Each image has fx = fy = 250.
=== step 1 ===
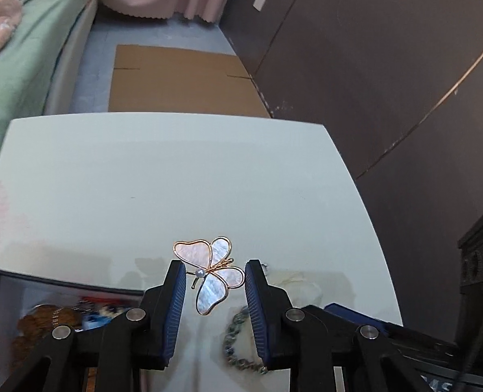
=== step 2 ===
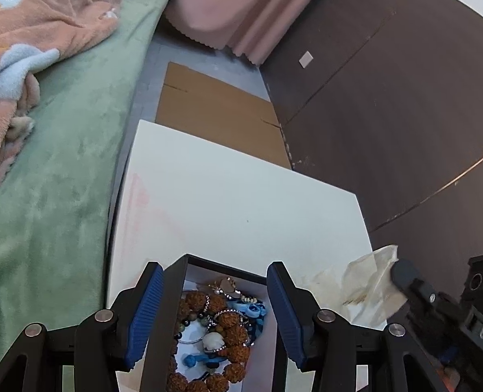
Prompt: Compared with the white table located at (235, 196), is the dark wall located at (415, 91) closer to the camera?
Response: no

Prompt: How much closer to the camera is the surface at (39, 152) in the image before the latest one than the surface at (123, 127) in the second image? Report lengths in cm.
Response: 9.0

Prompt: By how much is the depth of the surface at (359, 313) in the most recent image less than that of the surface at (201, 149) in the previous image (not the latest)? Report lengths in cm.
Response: 11.4

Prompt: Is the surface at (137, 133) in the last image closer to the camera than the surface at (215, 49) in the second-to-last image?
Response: yes

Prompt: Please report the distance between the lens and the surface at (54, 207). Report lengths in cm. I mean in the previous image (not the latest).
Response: 16.9

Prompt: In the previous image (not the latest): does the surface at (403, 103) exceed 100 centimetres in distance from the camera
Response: no

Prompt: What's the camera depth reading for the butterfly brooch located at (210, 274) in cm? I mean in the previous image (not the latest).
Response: 13.0

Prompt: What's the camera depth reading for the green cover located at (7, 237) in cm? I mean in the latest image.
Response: 13.8

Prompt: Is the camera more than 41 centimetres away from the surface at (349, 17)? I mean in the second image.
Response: yes

